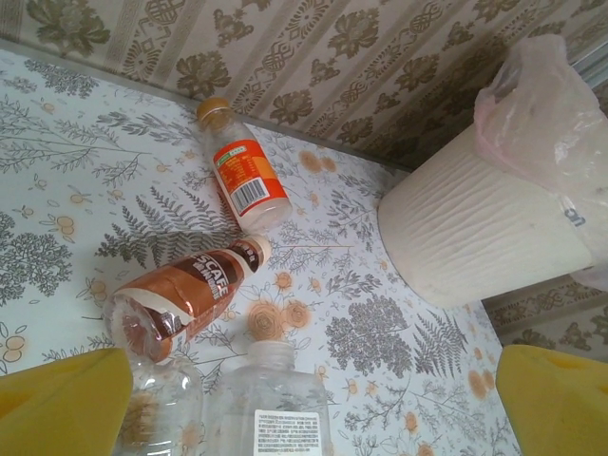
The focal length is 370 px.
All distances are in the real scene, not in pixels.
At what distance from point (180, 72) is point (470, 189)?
1.247 ft

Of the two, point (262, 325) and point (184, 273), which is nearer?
point (184, 273)

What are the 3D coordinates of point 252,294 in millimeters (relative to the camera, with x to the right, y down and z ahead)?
(-55, 66, 372)

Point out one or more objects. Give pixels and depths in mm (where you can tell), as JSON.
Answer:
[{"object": "thin clear bag", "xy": [537, 105]}, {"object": "cream bin", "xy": [480, 228], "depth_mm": 453}]

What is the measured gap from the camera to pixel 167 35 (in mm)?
398

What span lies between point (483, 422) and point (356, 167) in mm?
420

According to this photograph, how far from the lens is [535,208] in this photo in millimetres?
406

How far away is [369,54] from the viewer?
496 mm

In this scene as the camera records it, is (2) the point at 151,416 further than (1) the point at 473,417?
No

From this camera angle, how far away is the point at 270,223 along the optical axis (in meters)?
0.386

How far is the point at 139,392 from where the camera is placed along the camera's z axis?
0.875 ft

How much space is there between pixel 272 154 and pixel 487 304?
540mm

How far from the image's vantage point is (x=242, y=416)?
25.9 cm

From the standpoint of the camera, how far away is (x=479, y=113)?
45.1 centimetres

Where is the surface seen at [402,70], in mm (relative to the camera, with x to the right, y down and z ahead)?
(139, -231, 538)

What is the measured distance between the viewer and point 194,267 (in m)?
0.278

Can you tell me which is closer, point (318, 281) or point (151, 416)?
point (151, 416)
